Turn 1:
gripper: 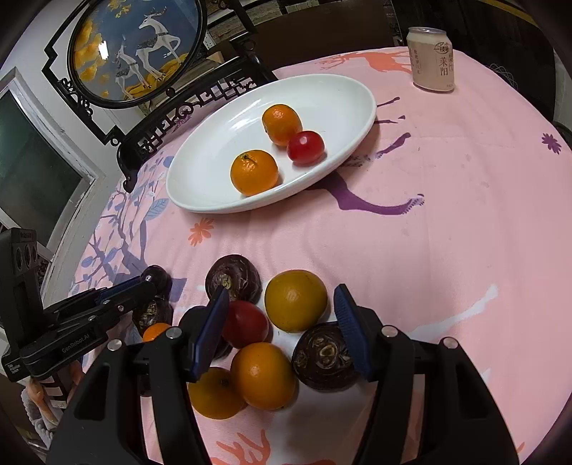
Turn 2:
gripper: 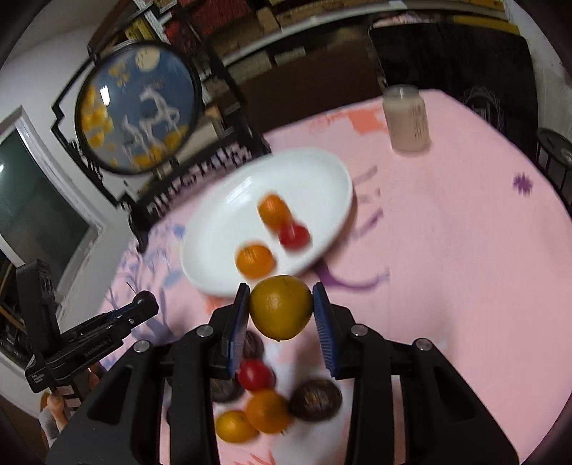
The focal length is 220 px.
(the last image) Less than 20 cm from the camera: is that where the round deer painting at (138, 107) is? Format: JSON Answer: {"result": false}
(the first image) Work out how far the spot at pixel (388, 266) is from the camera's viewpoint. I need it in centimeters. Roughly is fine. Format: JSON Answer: {"result_cm": 13}
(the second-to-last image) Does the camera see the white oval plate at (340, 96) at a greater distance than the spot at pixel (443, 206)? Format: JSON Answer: {"result": true}
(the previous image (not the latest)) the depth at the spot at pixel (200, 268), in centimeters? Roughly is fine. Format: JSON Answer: {"result_cm": 19}
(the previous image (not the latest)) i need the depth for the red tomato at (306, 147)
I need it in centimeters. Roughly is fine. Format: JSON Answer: {"result_cm": 17}
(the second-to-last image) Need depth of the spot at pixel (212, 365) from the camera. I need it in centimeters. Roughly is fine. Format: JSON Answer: {"result_cm": 13}
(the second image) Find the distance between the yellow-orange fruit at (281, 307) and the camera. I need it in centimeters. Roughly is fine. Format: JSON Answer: {"result_cm": 11}
